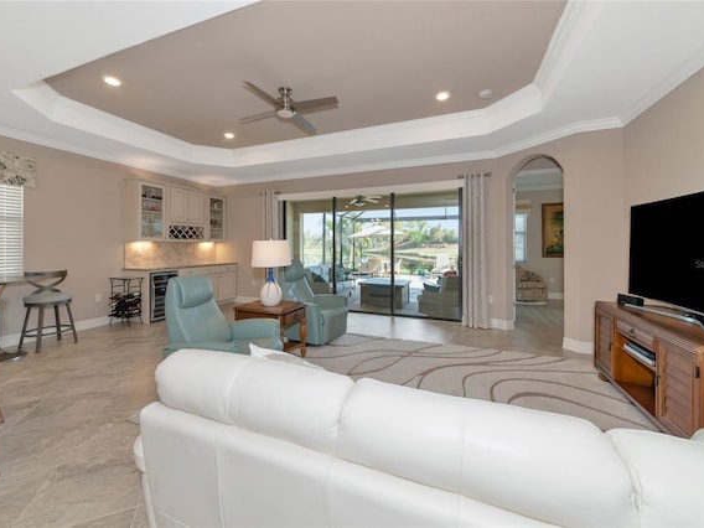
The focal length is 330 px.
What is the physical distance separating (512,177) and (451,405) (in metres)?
4.92

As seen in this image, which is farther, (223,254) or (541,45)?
(223,254)

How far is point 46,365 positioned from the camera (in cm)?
330

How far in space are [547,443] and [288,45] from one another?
3.24 m

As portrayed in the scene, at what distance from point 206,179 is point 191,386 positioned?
21.5 feet

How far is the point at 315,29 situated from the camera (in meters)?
2.59

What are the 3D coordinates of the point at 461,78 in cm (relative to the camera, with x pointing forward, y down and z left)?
(342, -193, -113)

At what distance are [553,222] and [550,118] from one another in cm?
487

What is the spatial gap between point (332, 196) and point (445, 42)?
3.66m

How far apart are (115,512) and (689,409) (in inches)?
121

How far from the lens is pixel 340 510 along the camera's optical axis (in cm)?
79

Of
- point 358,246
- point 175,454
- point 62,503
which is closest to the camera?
point 175,454

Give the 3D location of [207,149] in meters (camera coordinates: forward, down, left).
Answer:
(5.59, -1.99, 2.52)

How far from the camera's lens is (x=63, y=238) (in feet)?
14.6

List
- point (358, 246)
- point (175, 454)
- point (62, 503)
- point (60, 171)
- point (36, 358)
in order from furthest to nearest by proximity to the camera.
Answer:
point (358, 246) > point (60, 171) > point (36, 358) > point (62, 503) > point (175, 454)

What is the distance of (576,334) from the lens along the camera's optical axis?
3.98 meters

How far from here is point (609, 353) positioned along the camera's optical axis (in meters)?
2.91

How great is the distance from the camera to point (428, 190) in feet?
18.1

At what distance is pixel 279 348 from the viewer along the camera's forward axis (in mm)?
2696

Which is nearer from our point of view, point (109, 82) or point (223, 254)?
point (109, 82)

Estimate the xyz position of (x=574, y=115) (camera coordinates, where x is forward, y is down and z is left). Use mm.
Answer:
(3674, -1638, -2452)

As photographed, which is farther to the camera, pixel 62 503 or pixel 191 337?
pixel 191 337

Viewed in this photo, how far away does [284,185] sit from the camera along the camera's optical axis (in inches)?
256
